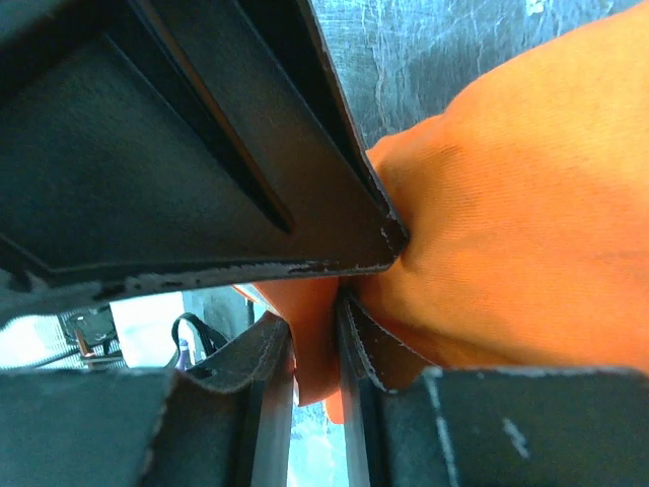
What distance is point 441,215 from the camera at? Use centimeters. 9.0
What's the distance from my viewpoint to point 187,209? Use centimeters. 6.6
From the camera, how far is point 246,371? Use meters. 0.076
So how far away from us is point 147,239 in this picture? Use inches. 2.5
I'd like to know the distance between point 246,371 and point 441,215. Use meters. 0.054
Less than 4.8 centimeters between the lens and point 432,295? no
